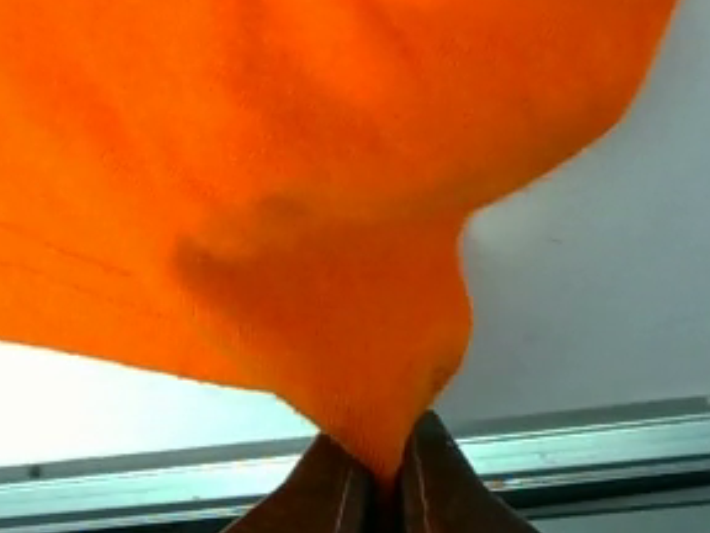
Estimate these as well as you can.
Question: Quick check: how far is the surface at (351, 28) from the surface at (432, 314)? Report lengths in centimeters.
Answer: 4.2 cm

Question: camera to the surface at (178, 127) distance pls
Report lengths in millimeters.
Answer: 115 mm

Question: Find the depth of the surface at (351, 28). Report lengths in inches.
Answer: 4.1 in

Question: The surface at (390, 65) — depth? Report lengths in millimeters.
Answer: 105 mm

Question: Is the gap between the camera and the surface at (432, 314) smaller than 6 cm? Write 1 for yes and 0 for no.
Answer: 0

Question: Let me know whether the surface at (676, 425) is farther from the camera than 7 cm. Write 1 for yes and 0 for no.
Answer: 1

